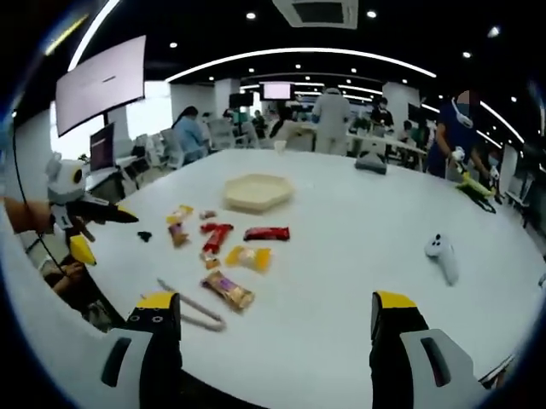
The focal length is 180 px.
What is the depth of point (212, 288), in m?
0.256
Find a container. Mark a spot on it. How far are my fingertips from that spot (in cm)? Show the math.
Where the fingertips would meet: pixel (291, 284), depth ≈ 12.8 cm
Container: pixel (258, 192), depth ≈ 55.2 cm
Forward = object depth - fingertip depth = 55.2 - 12.8 = 42.4 cm
Right of the fingertips ≈ -6.8 cm
Down from the fingertips ≈ -11.4 cm
Distance = √(forward² + right² + down²) = √(42.4² + (-6.8)² + (-11.4)²) = 44.4 cm
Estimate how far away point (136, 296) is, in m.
0.214
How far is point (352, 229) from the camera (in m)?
0.393
